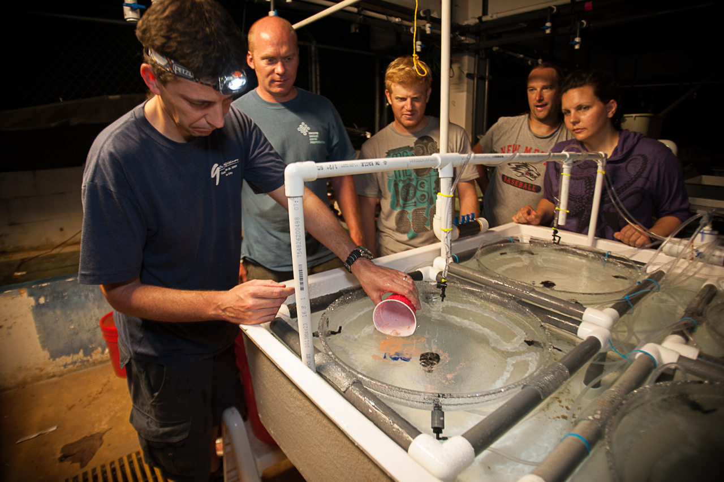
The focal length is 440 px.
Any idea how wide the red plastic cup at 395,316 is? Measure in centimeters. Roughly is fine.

Roughly 9 cm.

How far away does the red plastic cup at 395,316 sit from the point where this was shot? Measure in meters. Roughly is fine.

I'd say 1.00 m.

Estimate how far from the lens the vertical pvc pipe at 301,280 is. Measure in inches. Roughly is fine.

Somewhere near 31 in.

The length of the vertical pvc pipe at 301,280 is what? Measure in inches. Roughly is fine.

around 12 in

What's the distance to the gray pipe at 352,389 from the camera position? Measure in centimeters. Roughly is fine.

The camera is 77 cm from the gray pipe at 352,389.

